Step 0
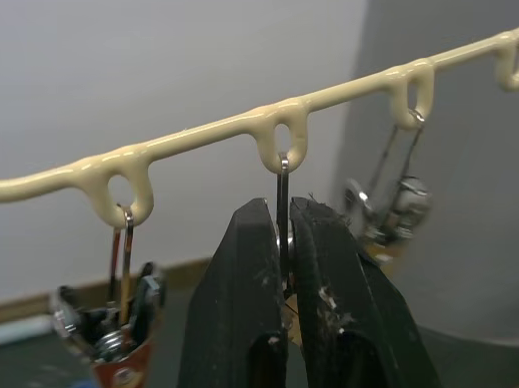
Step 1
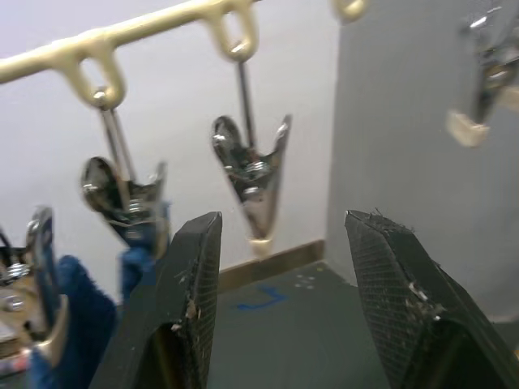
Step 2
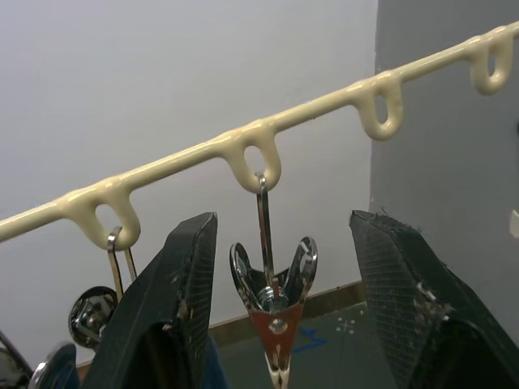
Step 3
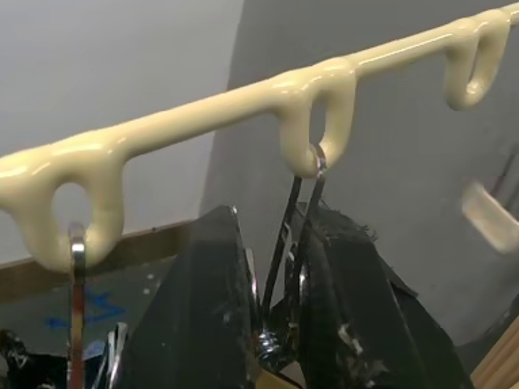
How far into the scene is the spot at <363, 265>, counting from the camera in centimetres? Maybe 7.8 cm.
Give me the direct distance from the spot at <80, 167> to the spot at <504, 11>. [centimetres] Best guess: 9.3 cm.
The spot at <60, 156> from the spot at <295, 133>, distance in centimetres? They're about 3.9 cm apart.
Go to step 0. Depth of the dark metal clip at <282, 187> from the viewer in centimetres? Looks like 10.4 cm.
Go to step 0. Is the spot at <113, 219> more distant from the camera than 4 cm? yes
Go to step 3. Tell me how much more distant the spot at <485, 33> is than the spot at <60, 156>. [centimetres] 3.2 cm farther.
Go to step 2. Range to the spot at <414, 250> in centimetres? Somewhere near 7.2 cm.
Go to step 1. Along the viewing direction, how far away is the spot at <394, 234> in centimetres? 7.9 cm from the camera.
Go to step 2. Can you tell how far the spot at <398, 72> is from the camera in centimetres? Roughly 9.5 cm from the viewpoint.
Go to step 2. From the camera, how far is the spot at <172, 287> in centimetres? It's roughly 6.5 cm from the lens.
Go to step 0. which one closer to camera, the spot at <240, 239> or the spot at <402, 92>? The closer one is the spot at <240, 239>.
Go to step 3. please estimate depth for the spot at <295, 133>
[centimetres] 9.3 cm.
